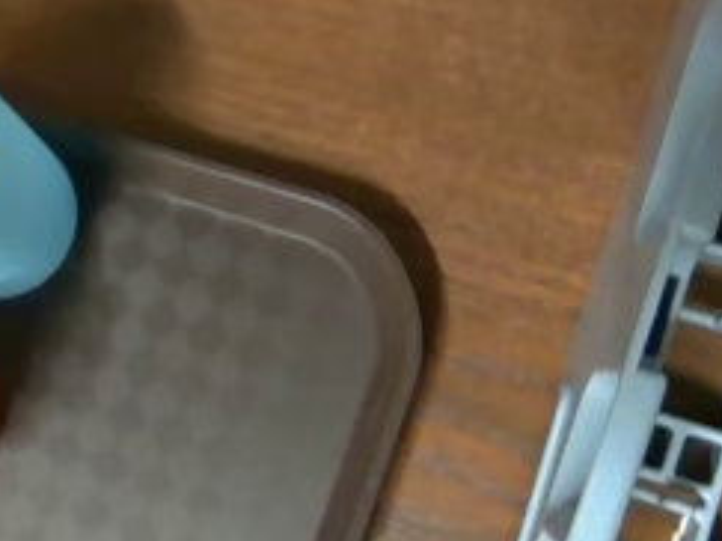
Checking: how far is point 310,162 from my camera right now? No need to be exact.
approx. 32 cm
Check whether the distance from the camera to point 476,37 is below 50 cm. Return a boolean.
true
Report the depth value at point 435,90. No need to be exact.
approx. 32 cm
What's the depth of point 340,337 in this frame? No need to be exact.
approx. 31 cm
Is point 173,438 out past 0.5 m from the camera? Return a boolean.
false
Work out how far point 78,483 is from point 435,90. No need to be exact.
approx. 18 cm
